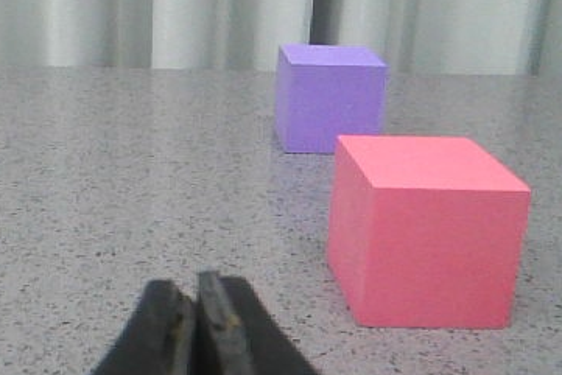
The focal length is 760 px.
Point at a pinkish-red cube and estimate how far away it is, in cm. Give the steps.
Location: (428, 213)
Opposite edges: (329, 229), (524, 234)
Size in the image = √((524 − 329)² + (234 − 229)²) = 195 px
Physical size ≈ 8.1 cm
Distance = focal length × physical size ÷ size in the image = 760 × 8.1 ÷ 195 = 31.6 cm
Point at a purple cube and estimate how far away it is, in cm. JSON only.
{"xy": [332, 87], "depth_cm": 48.3}
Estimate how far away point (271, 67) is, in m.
0.725
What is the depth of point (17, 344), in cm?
28.7
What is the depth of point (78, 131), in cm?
52.5
